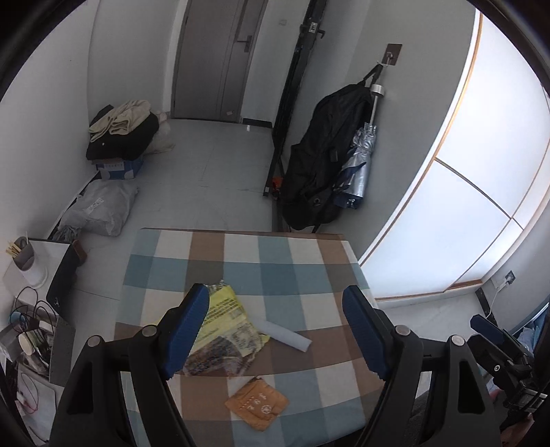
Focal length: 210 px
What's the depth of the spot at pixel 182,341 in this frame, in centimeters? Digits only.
7.3
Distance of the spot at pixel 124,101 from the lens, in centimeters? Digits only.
106.6
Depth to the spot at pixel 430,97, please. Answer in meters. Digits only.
0.265
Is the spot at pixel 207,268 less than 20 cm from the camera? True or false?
false
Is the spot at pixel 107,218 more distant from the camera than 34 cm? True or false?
true
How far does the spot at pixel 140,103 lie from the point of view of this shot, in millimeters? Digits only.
991
